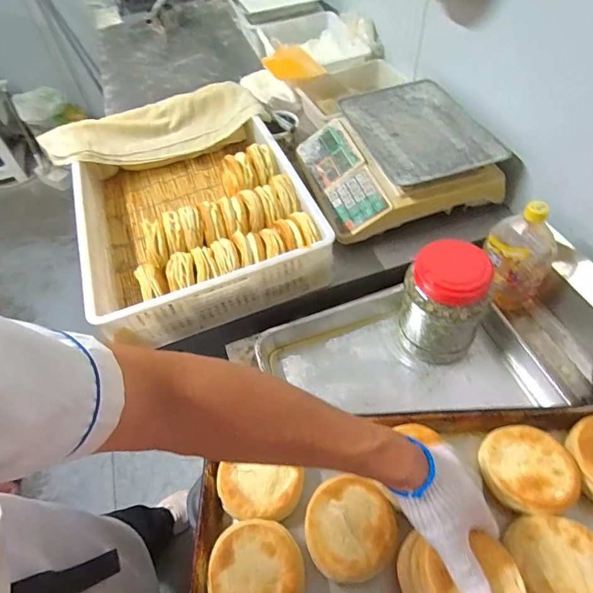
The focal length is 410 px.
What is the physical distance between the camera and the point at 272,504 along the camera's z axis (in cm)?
51.1

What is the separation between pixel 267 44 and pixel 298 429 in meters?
1.457

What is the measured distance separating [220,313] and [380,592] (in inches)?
17.87

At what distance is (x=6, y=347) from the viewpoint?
24.7cm

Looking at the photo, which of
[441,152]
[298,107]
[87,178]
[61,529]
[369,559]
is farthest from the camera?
[298,107]

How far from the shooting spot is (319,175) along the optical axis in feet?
3.026

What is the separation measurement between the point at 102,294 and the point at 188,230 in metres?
0.220

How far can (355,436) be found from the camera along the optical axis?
360 millimetres

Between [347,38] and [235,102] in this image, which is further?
[347,38]

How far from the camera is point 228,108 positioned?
103.0 cm

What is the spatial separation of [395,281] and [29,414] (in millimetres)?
667

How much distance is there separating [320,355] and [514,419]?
308mm

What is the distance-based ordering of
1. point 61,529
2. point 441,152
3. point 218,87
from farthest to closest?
point 218,87 > point 441,152 > point 61,529

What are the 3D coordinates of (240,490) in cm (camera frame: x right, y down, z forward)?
(-7.1, 24.5, 52.1)

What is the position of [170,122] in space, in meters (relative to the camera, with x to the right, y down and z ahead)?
(-0.315, -0.435, 1.031)

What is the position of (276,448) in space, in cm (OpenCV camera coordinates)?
(-1.7, 12.8, 34.8)

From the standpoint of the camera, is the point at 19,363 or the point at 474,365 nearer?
the point at 19,363

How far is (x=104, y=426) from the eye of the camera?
0.270 meters

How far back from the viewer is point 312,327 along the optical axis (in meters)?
0.734

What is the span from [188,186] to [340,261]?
0.441m

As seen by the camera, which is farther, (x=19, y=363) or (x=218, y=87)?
(x=218, y=87)

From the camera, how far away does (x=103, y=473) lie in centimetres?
146.5

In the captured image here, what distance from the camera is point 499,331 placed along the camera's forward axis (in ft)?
2.306
